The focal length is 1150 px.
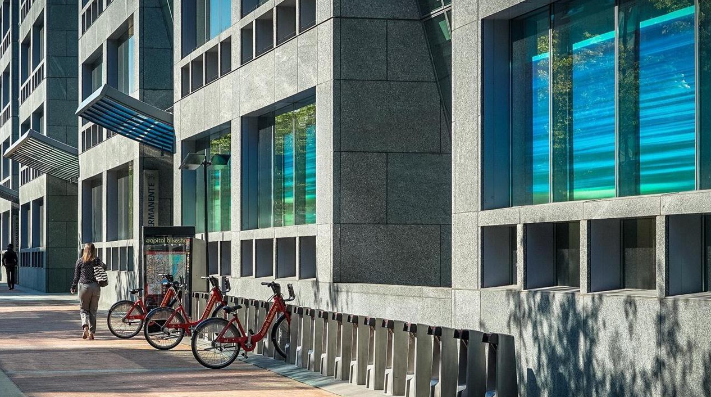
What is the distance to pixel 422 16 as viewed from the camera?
1884cm

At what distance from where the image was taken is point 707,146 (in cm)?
1017

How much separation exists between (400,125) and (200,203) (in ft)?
33.4

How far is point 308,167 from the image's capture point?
2069 centimetres

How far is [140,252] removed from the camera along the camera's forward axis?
98.1 ft

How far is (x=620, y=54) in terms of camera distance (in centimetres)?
1143

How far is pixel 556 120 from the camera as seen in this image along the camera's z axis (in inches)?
491

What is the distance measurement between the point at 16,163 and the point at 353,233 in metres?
46.4

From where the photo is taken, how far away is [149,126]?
29.1 meters

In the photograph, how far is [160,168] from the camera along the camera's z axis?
30972 mm

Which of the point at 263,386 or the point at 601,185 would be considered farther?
the point at 263,386

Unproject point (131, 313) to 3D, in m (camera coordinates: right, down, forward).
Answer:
(-4.23, 2.17, 21.52)

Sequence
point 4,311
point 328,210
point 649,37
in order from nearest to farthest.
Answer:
point 649,37 → point 328,210 → point 4,311

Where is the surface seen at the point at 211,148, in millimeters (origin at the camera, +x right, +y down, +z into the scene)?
(-3335, -1164, 26547)

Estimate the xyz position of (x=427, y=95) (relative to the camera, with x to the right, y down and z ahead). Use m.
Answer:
(1.18, -1.68, 18.94)

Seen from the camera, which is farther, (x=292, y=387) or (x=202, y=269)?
(x=202, y=269)

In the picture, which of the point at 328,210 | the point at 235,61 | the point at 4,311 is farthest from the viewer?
the point at 4,311

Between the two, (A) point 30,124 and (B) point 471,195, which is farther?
(A) point 30,124

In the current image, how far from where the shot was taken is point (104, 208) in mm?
36115

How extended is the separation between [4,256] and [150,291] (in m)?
30.5

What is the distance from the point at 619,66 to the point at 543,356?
2.95m

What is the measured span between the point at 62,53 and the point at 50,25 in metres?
1.22

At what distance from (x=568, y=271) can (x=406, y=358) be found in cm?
205
